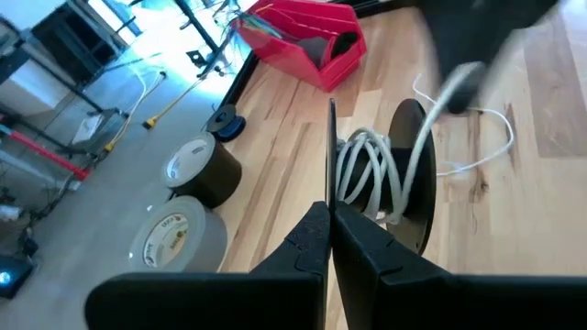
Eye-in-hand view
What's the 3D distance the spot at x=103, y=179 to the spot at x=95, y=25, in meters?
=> 2.24 m.
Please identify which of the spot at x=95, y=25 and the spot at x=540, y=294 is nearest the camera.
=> The spot at x=540, y=294.
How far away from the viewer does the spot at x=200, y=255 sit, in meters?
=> 0.38 m.
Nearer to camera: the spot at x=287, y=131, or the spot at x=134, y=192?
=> The spot at x=287, y=131.
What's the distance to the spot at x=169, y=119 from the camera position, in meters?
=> 2.67 m.
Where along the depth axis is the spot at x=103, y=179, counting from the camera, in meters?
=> 2.55 m.
